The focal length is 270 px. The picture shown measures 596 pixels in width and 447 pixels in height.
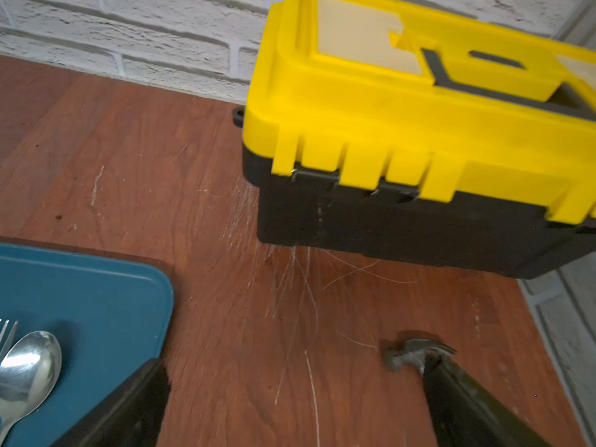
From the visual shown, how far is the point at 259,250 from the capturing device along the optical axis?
280 millimetres

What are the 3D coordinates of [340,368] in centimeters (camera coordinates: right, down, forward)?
(3.6, 11.5, 23.2)

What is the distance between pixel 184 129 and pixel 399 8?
0.913ft

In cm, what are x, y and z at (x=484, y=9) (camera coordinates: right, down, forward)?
(24.0, -25.6, 34.0)

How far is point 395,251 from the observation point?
0.278 m

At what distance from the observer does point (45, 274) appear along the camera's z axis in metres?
0.232

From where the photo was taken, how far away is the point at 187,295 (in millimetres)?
244

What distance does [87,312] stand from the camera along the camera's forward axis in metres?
0.222

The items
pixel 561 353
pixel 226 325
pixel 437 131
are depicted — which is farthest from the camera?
pixel 561 353

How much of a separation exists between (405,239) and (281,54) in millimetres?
186

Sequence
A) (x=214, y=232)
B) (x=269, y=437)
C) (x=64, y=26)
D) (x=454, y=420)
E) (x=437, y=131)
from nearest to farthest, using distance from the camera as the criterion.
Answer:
(x=454, y=420) → (x=437, y=131) → (x=269, y=437) → (x=214, y=232) → (x=64, y=26)

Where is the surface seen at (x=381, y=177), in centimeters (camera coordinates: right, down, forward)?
(5.3, -2.7, 17.1)

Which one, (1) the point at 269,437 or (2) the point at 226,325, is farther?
(2) the point at 226,325

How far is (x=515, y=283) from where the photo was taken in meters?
0.315

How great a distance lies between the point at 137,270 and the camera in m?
0.243

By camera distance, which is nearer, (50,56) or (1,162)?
(1,162)

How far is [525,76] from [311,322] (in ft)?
0.825

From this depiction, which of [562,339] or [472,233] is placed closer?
[472,233]

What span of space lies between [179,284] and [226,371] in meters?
0.083

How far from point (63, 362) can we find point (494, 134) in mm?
328

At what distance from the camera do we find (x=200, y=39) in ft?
1.257

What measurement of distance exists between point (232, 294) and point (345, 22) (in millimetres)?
226

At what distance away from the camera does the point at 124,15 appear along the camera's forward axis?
14.36 inches
